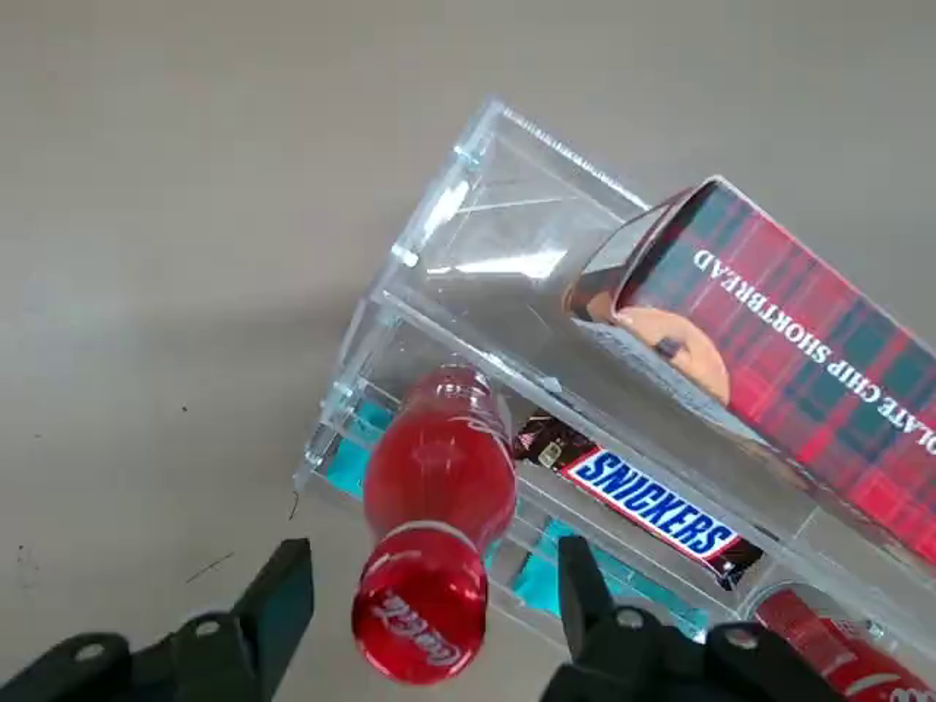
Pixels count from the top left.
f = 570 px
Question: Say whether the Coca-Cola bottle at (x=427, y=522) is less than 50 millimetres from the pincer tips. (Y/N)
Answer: Y

